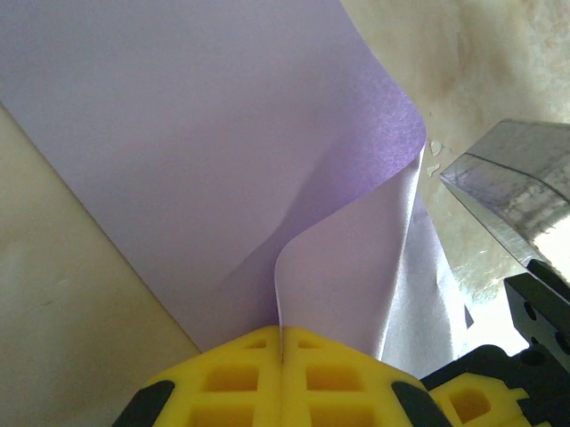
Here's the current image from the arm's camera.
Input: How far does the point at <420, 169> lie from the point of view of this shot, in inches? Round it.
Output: 6
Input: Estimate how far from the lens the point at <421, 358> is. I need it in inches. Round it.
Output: 5
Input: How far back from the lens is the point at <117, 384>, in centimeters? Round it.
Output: 7
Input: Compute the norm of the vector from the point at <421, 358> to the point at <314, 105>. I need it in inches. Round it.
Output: 4
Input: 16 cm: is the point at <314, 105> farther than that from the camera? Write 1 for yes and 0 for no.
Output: 0
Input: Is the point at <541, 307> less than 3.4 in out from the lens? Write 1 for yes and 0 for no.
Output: 0
